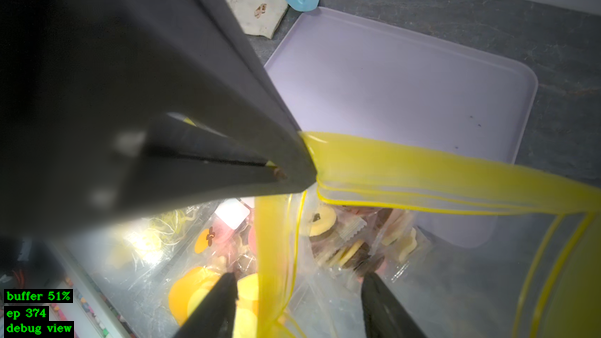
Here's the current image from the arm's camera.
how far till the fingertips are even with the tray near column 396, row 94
About 30.1 centimetres.

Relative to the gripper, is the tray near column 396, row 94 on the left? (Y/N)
N.

